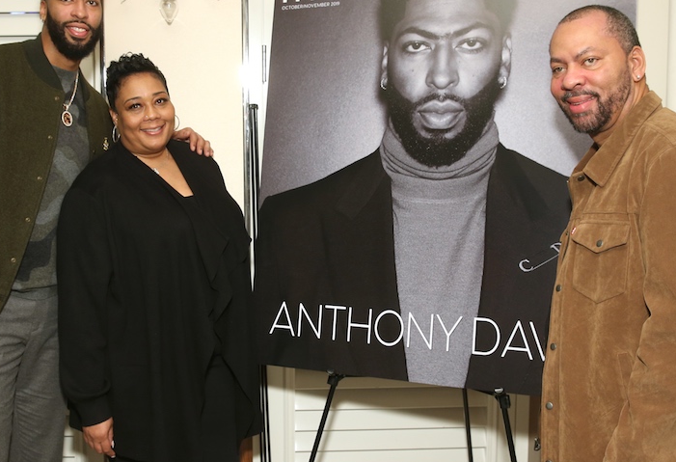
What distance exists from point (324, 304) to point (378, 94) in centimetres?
56

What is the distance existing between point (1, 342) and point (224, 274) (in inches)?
23.7

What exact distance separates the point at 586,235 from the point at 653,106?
275 mm

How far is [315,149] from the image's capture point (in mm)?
2067

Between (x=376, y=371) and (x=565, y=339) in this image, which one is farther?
(x=376, y=371)

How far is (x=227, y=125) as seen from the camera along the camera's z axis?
2.52 meters

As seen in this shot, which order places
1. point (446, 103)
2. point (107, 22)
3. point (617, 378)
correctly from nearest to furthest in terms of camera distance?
point (617, 378), point (446, 103), point (107, 22)

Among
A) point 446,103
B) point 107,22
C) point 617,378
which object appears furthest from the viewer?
point 107,22

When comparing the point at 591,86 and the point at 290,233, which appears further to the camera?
the point at 290,233

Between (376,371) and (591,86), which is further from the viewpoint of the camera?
(376,371)

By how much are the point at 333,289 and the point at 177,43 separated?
3.38 feet

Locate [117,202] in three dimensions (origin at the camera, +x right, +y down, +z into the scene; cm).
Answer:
(-57, -7, 197)

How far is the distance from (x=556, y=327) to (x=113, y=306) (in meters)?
1.12

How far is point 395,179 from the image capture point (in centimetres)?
198

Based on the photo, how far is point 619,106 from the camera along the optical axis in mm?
1522

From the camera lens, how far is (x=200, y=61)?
250 cm

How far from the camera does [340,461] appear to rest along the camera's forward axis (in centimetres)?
271

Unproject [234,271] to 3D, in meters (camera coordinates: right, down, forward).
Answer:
(-0.29, 0.11, 2.13)

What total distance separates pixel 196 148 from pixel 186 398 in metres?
0.74

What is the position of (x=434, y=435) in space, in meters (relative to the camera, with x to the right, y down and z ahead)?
(0.34, 0.71, 2.71)

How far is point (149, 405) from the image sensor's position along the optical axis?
205cm

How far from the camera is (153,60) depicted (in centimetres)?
248

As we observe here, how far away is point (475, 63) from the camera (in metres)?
1.89
